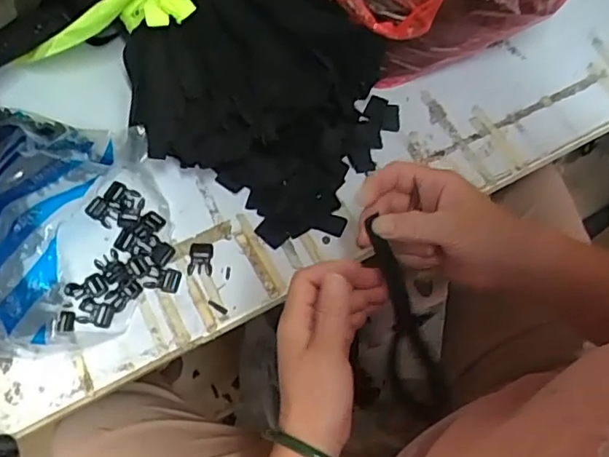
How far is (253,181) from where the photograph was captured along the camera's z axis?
0.56 m

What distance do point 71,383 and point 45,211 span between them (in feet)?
0.50

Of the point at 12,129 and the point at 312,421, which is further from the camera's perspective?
the point at 12,129

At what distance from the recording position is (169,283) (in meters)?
0.54

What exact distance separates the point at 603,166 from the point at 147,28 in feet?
3.29

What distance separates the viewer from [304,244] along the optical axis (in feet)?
1.82

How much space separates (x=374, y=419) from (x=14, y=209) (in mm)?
469

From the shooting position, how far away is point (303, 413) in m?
0.38

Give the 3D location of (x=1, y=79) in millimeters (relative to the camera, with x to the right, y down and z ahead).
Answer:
(-323, -158, 619)

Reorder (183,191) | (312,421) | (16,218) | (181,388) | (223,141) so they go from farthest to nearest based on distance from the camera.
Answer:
(181,388)
(183,191)
(223,141)
(16,218)
(312,421)

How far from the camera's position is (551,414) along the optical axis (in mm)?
342

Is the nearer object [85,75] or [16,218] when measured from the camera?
[16,218]

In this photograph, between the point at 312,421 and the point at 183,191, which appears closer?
the point at 312,421

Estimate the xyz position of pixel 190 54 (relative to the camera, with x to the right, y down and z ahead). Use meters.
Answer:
(-0.100, -0.152, 0.509)

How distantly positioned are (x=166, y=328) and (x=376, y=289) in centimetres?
19.8

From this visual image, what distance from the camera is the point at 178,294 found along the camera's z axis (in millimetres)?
534

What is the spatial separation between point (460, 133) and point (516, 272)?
211mm

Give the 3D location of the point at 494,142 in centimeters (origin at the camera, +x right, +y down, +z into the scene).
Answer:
(19.2, -8.7, 58.9)

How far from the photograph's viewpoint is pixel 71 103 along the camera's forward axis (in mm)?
644

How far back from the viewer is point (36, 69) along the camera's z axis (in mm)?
619

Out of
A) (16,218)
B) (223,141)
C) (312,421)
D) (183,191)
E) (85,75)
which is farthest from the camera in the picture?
(85,75)

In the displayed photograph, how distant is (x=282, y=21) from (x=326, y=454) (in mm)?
381

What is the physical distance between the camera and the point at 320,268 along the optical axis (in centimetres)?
43.0
